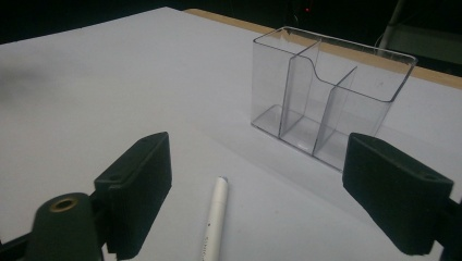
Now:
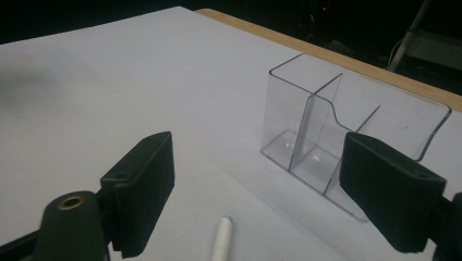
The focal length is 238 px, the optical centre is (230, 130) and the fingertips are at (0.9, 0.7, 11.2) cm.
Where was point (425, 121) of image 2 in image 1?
[397, 77]
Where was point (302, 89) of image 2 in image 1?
[284, 50]
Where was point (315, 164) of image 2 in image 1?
[302, 131]
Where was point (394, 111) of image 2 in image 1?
[370, 71]
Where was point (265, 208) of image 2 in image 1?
[258, 170]
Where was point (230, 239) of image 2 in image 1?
[226, 195]
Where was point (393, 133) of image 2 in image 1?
[371, 91]
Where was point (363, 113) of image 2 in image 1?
[342, 72]
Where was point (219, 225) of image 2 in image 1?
[215, 185]
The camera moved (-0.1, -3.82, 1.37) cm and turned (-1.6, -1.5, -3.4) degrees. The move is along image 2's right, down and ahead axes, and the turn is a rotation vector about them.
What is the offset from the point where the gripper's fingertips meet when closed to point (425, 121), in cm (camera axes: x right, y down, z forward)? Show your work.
In image 1: (397, 77)
Lens distortion: small
Corrected for the turn = (397, 77) rotated by (1.6, 1.5, 3.4) degrees = (411, 79)
Disparity in y = 79 - 121 = -42 px
Pixels from centre = 79 - 130 = -51 px
Depth = (focal length · move down - pixels from centre · move ahead) / disparity = (238 · (-3.82) - (-51) · 1.37) / (-42) = (-909.16 - (-69.87)) / (-42) = -839.29 / (-42) = 20.0 cm
Right of the camera ≈ 16.6 cm
Down from the camera ≈ -0.8 cm
Offset = (right, down, depth) - fingertips = (16.6, -0.8, 20.0) - (0.9, 0.7, 11.2) = (15.7, -1.5, 8.8) cm
Between the fingers? no
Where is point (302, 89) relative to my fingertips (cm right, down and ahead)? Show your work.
In image 1: (284, 50)
Lens distortion: small
Corrected for the turn = (284, 50) rotated by (1.6, 1.5, 3.4) degrees = (296, 46)
Disparity in y = 46 - 89 = -43 px
Pixels from centre = 46 - 130 = -84 px
Depth = (focal length · move down - pixels from centre · move ahead) / disparity = (238 · (-3.82) - (-84) · 1.37) / (-43) = (-909.16 - (-115.08)) / (-43) = -794.08 / (-43) = 18.5 cm
Right of the camera = (x - centre x) · depth / focal length = (302 - 230) · 18.5 / 238 = 5.6 cm
Down from the camera = (y - centre y) · depth / focal length = (89 - 130) · 18.5 / 238 = -3.2 cm
Offset = (right, down, depth) - fingertips = (5.6, -3.2, 18.5) - (0.9, 0.7, 11.2) = (4.7, -3.9, 7.3) cm
Between the fingers? no
